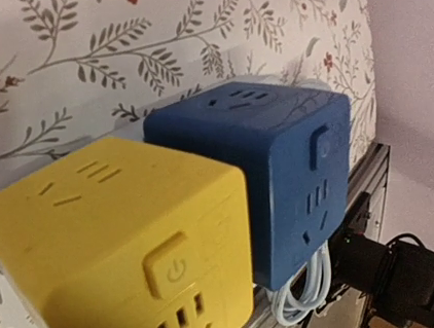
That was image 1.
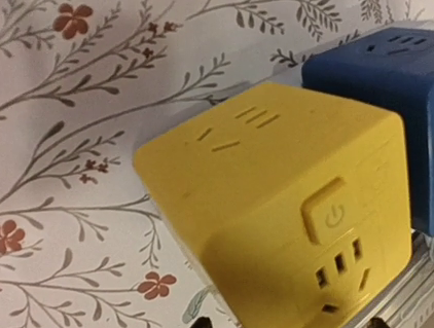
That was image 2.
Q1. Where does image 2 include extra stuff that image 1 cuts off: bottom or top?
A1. Bottom

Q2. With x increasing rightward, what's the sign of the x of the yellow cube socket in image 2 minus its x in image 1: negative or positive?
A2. Positive

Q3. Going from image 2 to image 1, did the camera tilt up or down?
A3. Up

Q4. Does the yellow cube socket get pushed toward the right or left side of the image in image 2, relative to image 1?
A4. Right

